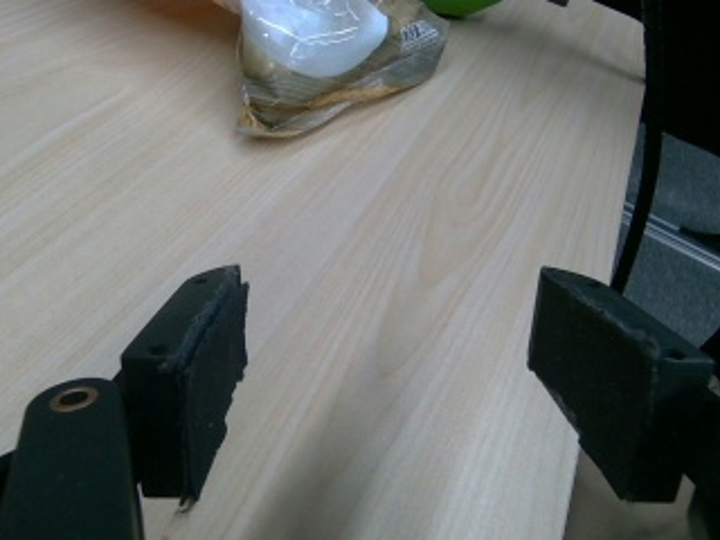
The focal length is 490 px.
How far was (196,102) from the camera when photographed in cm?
22.3

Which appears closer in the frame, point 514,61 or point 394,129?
point 394,129

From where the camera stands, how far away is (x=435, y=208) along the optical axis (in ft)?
0.706

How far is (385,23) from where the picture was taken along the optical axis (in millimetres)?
239

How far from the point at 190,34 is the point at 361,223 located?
14.7 centimetres

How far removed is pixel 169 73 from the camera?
0.231 m

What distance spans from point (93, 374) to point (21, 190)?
3.22 inches

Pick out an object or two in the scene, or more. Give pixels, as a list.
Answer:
- clear bag (320,43)

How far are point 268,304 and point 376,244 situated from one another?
0.170ft

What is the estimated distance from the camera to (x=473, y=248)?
205 millimetres

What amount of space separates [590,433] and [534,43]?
31.7 cm

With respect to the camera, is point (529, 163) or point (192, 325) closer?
point (192, 325)

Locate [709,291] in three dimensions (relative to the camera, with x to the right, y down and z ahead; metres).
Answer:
(0.808, 0.050, 1.143)

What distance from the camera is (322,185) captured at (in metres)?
0.208

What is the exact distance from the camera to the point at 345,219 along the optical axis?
200 mm

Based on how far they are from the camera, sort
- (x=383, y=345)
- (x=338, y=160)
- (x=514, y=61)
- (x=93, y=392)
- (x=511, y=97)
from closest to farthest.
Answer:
1. (x=93, y=392)
2. (x=383, y=345)
3. (x=338, y=160)
4. (x=511, y=97)
5. (x=514, y=61)

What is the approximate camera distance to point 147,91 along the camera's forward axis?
8.66 inches

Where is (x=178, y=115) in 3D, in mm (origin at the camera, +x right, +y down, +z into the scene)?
(-81, -69, 215)
